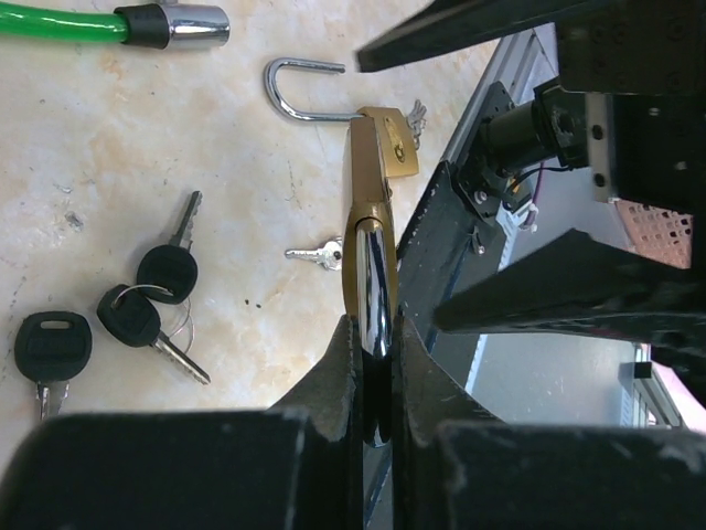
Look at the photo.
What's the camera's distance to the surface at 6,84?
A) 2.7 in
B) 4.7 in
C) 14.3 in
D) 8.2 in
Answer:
D
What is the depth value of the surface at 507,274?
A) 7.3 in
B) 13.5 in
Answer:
A
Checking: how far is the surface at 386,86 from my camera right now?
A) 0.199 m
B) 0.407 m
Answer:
B
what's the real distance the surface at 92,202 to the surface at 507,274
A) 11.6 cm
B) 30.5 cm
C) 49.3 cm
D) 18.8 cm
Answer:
D
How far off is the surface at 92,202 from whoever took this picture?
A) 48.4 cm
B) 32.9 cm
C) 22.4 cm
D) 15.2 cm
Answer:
C
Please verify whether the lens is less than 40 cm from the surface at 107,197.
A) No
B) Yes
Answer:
B
